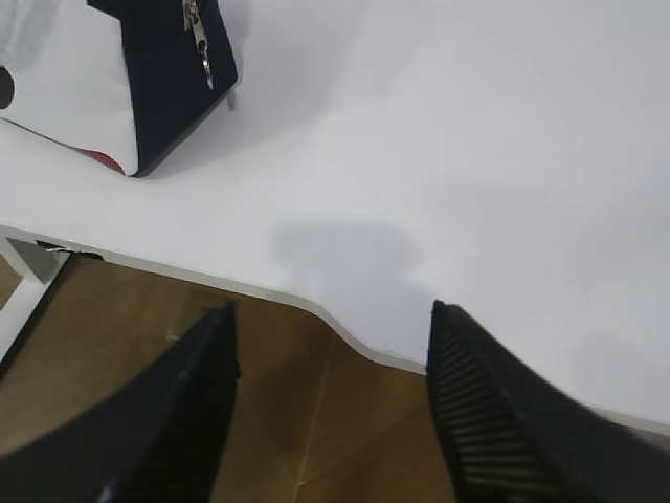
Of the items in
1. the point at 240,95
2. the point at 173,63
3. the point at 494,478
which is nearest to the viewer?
the point at 494,478

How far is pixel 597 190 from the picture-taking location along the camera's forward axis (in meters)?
0.41

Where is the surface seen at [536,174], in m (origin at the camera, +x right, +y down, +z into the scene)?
(0.161, -0.047, 0.417)

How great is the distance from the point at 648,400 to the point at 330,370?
95.8 cm

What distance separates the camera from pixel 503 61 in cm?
49.8

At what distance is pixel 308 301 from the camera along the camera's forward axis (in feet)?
1.12

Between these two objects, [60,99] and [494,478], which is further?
[60,99]

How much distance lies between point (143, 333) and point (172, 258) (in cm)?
94.4

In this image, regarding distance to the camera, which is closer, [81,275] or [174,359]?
[174,359]

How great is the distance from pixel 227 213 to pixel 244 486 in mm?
890

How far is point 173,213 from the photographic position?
370 millimetres

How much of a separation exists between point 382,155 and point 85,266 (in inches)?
43.45

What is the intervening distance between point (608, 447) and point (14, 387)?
4.301 ft

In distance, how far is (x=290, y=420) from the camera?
3.788ft

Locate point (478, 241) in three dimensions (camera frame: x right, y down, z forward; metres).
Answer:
(0.103, 0.006, 0.375)

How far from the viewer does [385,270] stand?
0.36 m

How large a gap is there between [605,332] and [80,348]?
1141mm

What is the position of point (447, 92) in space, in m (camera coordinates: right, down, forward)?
(0.100, -0.127, 0.466)

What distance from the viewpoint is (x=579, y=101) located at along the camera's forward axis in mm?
472

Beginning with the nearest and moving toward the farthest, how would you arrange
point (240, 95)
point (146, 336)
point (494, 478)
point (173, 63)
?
point (494, 478), point (173, 63), point (240, 95), point (146, 336)

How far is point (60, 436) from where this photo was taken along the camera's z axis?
2.76 inches

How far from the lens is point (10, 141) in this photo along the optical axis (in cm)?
39.5
